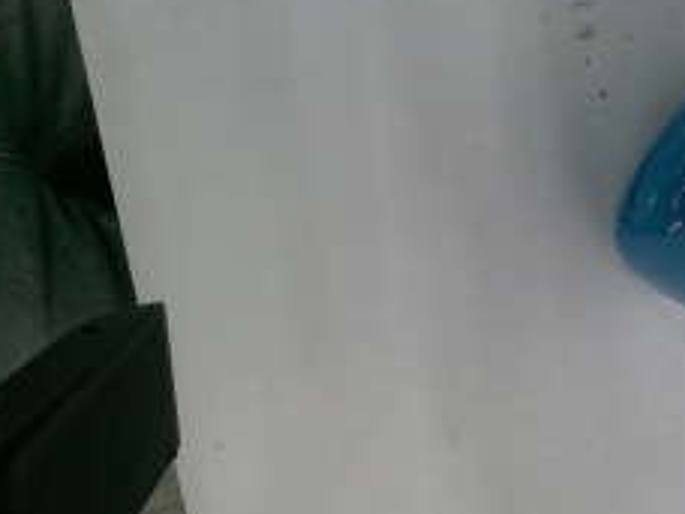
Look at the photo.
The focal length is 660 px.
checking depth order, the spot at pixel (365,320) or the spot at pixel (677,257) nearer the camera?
spot at pixel (677,257)
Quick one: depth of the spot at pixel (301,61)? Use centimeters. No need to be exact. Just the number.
25
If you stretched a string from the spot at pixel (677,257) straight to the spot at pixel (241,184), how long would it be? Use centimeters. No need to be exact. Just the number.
16
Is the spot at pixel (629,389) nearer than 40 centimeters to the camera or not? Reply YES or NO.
YES.
